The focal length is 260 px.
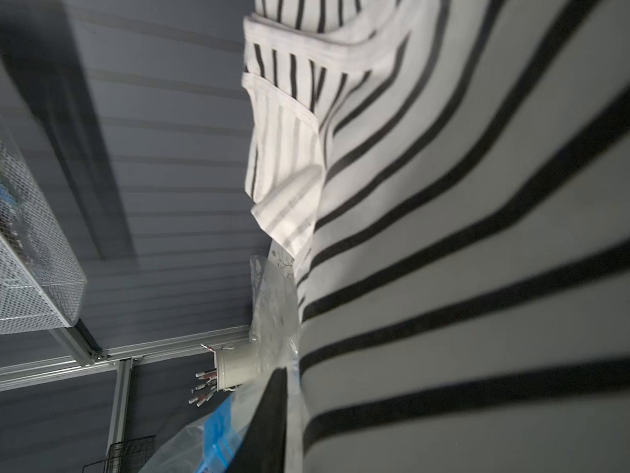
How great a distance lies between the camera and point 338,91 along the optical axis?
0.148m

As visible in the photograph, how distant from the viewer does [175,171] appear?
0.424 meters

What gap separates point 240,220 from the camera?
549 millimetres

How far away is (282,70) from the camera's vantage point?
182 mm

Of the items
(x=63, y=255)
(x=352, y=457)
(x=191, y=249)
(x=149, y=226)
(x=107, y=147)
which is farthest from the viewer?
(x=191, y=249)

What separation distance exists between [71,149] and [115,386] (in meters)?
0.669

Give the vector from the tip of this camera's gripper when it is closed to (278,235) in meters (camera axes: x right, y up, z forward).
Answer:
(-0.027, 0.050, 0.114)

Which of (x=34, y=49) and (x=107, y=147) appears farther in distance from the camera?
(x=107, y=147)

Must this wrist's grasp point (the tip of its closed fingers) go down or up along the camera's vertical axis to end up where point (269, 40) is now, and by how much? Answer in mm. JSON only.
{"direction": "up", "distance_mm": 171}

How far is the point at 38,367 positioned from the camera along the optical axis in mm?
692

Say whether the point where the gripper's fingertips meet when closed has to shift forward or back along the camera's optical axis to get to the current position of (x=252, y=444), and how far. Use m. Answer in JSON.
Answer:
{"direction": "back", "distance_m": 0.032}

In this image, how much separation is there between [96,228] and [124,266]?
0.377 feet

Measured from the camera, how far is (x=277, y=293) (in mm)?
524

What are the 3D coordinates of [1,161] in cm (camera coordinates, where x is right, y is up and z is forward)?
(-34.5, 7.7, 27.7)

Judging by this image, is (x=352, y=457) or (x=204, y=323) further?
(x=204, y=323)

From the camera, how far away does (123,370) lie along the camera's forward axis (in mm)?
755

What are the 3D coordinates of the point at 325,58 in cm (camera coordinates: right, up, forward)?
(0.6, 9.2, 14.7)

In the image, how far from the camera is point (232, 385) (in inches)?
26.32

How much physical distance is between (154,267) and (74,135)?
0.299 m

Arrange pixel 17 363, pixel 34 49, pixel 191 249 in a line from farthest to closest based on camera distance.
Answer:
1. pixel 17 363
2. pixel 191 249
3. pixel 34 49

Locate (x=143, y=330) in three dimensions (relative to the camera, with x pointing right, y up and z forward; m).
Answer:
(-0.489, -0.248, 0.743)

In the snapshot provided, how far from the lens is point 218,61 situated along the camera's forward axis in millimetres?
330

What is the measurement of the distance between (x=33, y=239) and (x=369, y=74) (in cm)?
44.8

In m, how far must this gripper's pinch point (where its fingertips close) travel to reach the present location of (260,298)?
0.610

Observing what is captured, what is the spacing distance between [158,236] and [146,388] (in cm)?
51.1

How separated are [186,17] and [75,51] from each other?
130 millimetres

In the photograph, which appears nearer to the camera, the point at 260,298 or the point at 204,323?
the point at 260,298
